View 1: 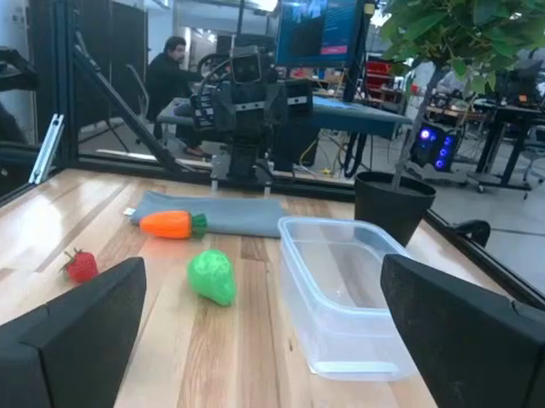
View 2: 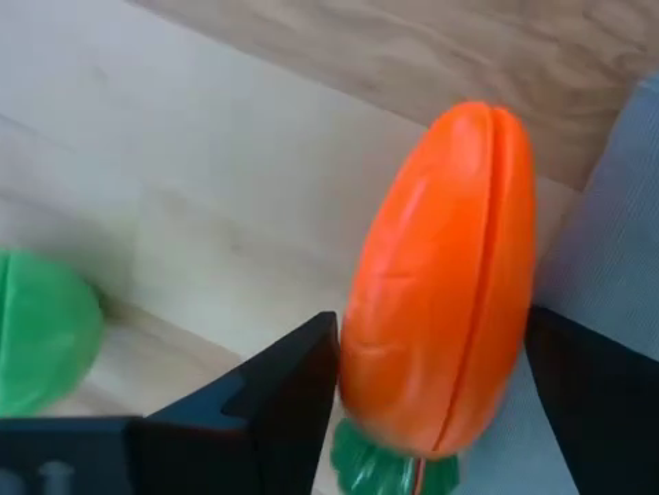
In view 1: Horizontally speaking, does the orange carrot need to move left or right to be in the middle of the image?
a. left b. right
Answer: b
